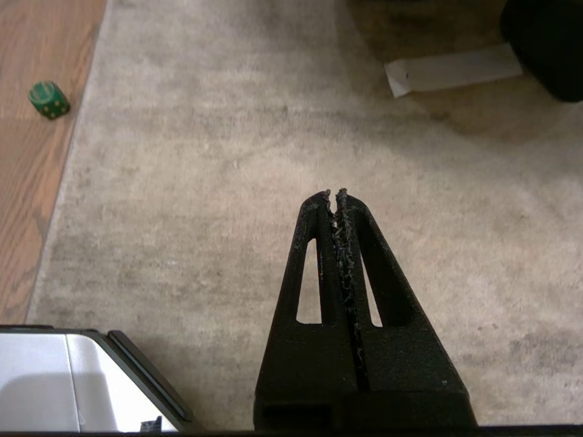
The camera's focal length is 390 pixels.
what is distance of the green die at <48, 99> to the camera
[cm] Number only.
72.3

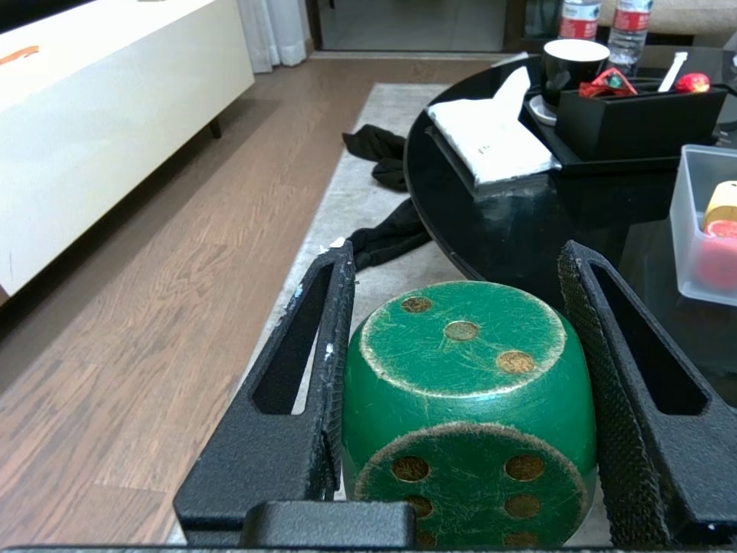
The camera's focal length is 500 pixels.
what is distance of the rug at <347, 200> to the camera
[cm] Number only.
143.1

